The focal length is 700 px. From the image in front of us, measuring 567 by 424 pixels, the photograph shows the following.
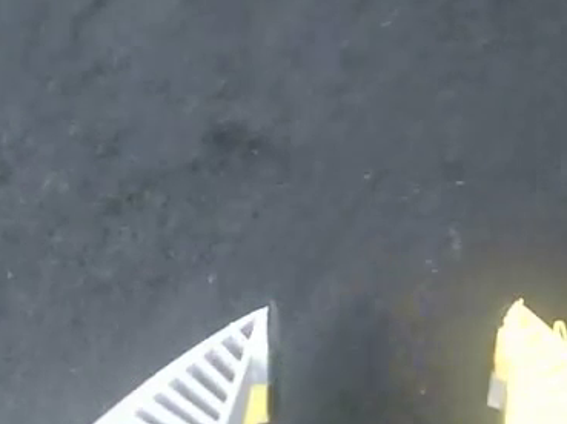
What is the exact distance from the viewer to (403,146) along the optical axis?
6.74 inches

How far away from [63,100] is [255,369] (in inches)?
3.43

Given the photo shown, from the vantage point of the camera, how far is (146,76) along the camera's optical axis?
169 millimetres

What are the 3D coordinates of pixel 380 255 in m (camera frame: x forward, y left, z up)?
(0.166, -0.023, -0.011)

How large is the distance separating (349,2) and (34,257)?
96mm

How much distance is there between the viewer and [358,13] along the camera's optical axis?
177mm

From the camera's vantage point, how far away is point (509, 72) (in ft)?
0.58

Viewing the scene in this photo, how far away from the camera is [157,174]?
165 millimetres

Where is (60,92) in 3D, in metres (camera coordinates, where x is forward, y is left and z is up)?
(0.166, 0.051, 0.027)

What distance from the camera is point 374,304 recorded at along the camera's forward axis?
6.47 inches

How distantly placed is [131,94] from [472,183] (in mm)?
85

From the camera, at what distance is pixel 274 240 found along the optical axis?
0.17 m

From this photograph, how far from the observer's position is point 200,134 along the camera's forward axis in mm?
167

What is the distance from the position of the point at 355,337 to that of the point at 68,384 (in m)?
0.06

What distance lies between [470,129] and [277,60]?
0.05 m

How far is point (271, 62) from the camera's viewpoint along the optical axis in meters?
0.17

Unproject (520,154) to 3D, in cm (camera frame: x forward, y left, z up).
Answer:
(17.4, -6.0, 1.5)
